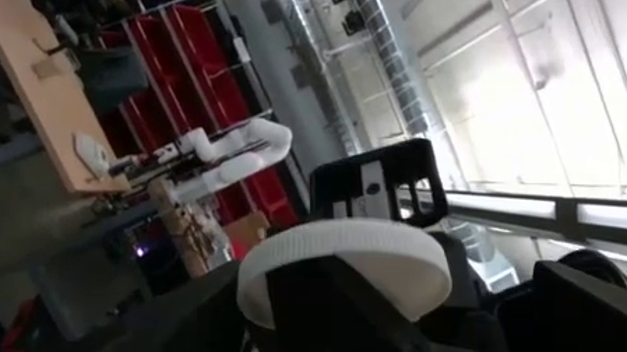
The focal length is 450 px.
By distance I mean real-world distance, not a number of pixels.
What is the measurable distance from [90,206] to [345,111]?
2537mm

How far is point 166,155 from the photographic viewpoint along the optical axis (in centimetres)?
217.1

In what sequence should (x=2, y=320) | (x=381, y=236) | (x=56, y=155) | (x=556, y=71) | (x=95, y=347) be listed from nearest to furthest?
(x=95, y=347), (x=381, y=236), (x=56, y=155), (x=2, y=320), (x=556, y=71)

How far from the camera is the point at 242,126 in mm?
2224

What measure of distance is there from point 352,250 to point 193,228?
211.1 cm

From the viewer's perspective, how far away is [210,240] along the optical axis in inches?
89.27

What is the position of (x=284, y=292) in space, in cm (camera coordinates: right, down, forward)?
(-0.5, 2.2, 8.6)

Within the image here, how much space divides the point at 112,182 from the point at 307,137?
9.666 feet

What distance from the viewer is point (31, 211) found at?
2.91m

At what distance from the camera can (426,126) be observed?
3801mm

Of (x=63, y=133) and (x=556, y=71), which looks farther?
(x=556, y=71)

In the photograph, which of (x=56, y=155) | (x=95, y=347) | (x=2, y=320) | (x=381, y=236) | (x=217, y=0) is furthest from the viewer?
(x=217, y=0)

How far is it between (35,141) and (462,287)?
2247 millimetres

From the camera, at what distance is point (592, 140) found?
2604mm

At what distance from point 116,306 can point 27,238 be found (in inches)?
26.36

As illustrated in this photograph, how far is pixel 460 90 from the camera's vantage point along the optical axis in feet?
11.82

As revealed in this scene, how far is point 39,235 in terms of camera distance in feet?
9.44

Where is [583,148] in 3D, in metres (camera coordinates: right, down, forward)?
(1.689, -0.174, 2.686)

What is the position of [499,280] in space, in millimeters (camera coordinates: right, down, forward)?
(1514, 846, 3508)

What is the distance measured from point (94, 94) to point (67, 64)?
973 mm

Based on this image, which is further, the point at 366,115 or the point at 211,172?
the point at 366,115

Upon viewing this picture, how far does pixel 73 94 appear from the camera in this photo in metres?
2.23

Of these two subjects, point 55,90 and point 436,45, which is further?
point 436,45
